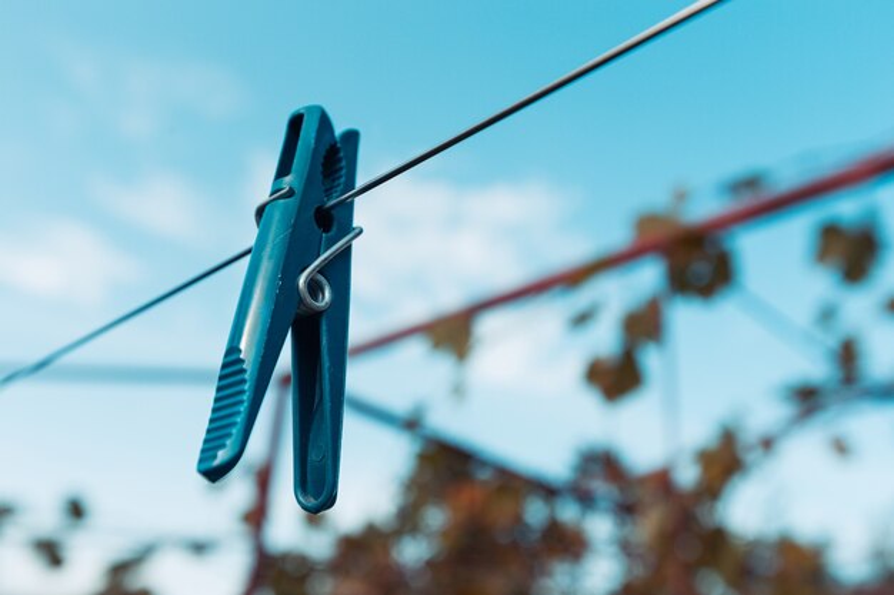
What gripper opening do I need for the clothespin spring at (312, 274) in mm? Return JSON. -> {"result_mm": 14}
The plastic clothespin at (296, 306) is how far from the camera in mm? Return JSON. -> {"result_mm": 260}
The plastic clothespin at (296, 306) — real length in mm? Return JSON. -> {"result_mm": 72}
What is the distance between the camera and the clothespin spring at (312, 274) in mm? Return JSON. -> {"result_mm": 262}
